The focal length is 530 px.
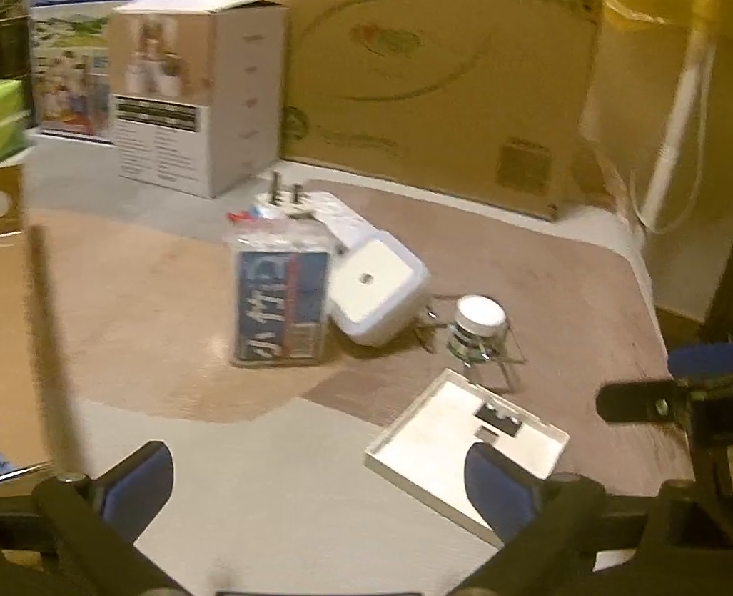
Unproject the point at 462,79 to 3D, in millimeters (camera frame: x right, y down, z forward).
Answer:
(98, -216, 491)

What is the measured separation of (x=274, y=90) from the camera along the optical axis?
530mm

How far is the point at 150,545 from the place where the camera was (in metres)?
0.203

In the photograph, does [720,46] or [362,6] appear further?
[720,46]

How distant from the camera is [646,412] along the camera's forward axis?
0.630ft

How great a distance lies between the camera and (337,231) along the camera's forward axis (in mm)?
427

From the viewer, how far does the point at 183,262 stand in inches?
15.43

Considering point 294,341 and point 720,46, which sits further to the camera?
point 720,46

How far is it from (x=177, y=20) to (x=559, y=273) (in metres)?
0.404

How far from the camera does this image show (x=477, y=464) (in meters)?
0.129

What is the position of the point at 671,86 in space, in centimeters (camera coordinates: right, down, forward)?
(58.3, -39.9, 83.1)

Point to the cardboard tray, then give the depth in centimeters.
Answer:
(46,325), 30.8 centimeters

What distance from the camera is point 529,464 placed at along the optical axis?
10.79 inches

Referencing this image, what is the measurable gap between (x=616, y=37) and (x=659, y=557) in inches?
41.31

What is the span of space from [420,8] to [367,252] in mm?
283

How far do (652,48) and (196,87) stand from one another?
843 mm

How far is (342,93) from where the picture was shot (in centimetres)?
53.5

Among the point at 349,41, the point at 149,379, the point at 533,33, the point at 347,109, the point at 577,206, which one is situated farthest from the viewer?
the point at 577,206
